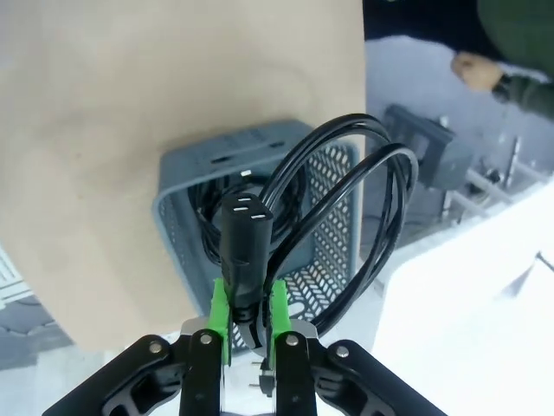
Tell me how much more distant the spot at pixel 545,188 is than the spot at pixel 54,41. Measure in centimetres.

65.3 cm

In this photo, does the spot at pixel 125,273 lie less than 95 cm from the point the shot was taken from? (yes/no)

Yes

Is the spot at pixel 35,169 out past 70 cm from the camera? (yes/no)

No

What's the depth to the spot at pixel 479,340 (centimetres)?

137.0 cm

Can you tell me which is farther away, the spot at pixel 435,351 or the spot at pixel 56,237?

The spot at pixel 435,351

